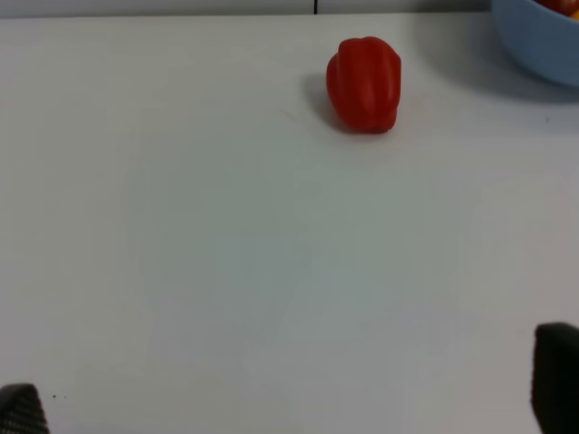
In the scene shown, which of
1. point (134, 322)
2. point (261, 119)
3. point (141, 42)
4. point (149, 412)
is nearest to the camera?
point (149, 412)

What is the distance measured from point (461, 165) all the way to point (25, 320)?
37.1 centimetres

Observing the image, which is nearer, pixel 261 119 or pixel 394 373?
pixel 394 373

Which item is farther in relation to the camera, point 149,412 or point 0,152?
point 0,152

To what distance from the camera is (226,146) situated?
54.2 cm

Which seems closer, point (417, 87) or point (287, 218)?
point (287, 218)

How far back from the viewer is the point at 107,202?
0.50 m

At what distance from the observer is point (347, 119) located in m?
0.54

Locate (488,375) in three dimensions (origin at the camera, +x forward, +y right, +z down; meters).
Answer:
(0.396, 0.132, 0.105)

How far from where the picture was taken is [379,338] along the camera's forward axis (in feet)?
1.36

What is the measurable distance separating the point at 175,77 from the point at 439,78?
267mm

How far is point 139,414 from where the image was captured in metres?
0.38

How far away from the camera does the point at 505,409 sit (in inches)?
15.01

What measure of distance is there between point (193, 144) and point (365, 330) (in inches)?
9.41

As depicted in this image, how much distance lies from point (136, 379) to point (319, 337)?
12.6cm

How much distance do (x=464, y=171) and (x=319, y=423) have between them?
0.26 meters

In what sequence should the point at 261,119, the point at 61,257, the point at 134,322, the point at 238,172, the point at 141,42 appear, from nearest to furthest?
the point at 134,322 < the point at 61,257 < the point at 238,172 < the point at 261,119 < the point at 141,42

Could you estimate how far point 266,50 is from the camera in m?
0.64

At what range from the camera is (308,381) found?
0.39 metres

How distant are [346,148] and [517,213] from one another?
156 millimetres

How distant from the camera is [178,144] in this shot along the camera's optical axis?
54.4 centimetres

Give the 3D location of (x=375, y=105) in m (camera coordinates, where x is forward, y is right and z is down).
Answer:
(0.518, 0.075, -0.098)

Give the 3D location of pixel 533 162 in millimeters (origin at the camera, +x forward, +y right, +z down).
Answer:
(523, 214, -48)
